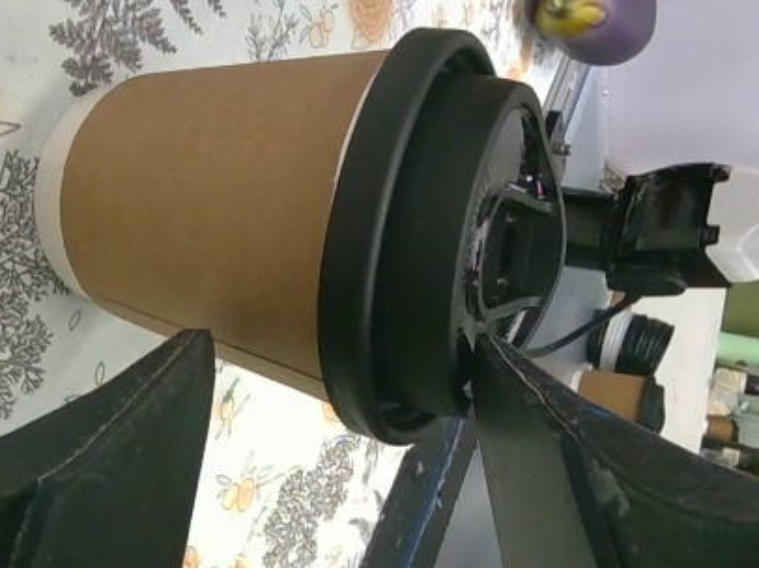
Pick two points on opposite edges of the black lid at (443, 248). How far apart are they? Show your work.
Real size ≈ 8.1 cm
Endpoints: (401, 441), (486, 56)
Apparent size = √((486 − 401)² + (441 − 56)²) = 394 px
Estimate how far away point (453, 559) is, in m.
0.55
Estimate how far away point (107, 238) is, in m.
0.16
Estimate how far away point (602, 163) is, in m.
0.86
